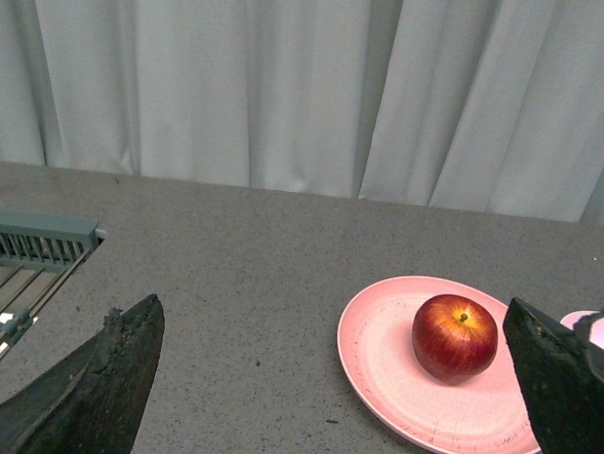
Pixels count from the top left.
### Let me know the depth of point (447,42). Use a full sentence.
From where the picture was taken, point (447,42) is about 23.8 in away.

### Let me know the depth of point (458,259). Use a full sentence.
From where the picture was taken, point (458,259) is about 24.0 in away.

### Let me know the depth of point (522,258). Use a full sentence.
From where the picture was taken, point (522,258) is about 24.7 in away.

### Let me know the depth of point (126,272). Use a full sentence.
From where the picture was taken, point (126,272) is about 21.2 in away.

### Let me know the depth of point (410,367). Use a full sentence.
From where the picture was taken, point (410,367) is about 16.9 in away.

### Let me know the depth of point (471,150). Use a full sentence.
From where the picture was taken, point (471,150) is about 26.3 in away.

